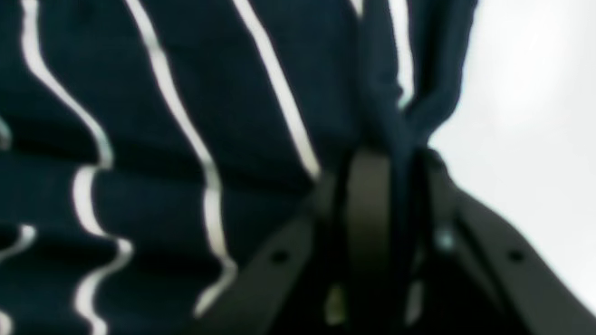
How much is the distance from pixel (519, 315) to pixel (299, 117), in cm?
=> ~7.1cm.
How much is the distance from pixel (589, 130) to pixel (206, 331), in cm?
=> ~8.8cm.
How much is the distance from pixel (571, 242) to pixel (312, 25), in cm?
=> ~7.8cm.
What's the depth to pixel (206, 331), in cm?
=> ~6.9cm.
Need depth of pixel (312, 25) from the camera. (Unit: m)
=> ~0.122m.
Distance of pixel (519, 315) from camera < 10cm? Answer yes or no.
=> Yes.
